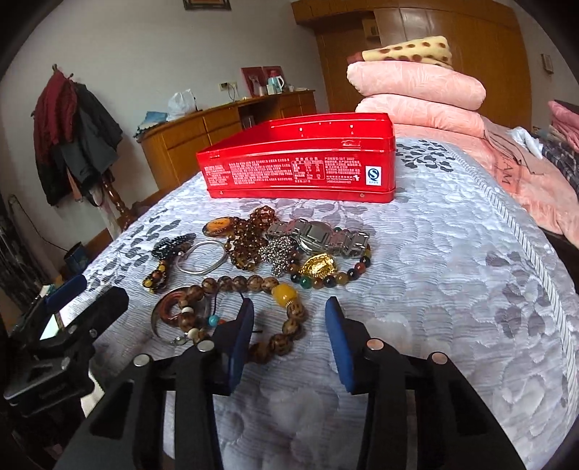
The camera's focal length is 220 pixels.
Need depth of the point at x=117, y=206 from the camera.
120.5 centimetres

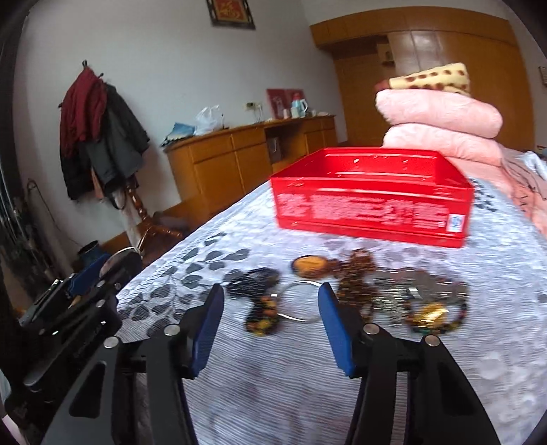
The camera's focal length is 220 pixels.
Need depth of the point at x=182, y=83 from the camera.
164.1 centimetres

